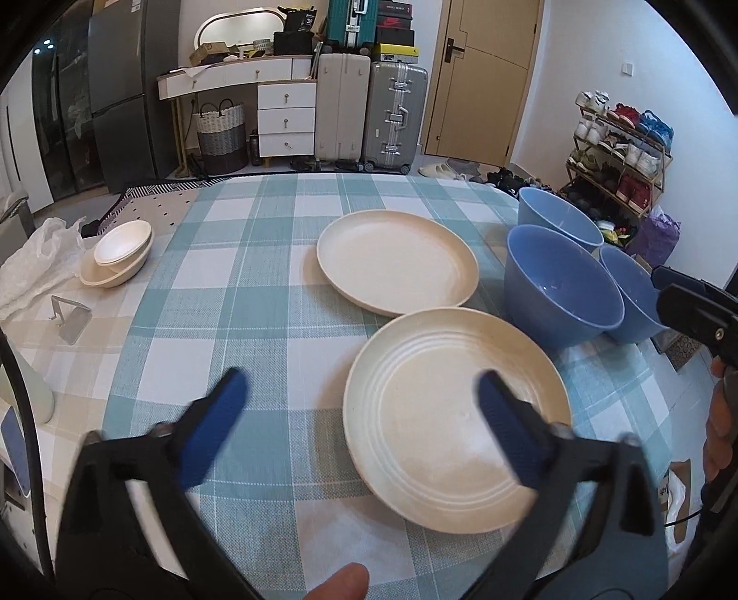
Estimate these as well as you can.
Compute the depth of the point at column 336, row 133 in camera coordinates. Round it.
75 inches
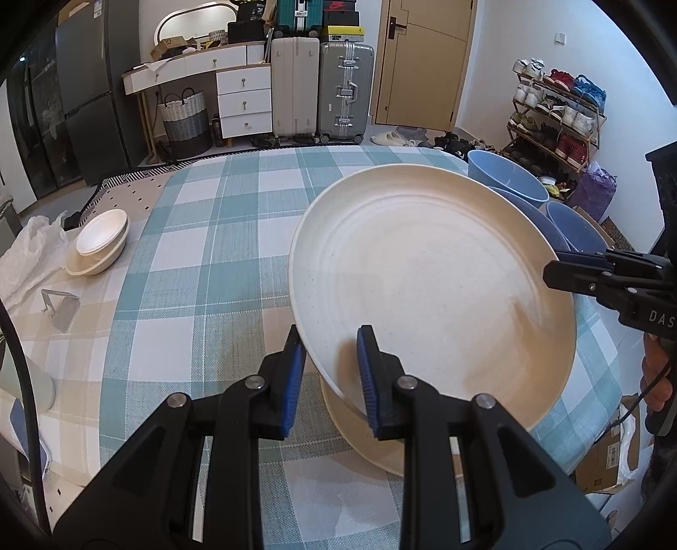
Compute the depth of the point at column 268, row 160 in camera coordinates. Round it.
23 inches
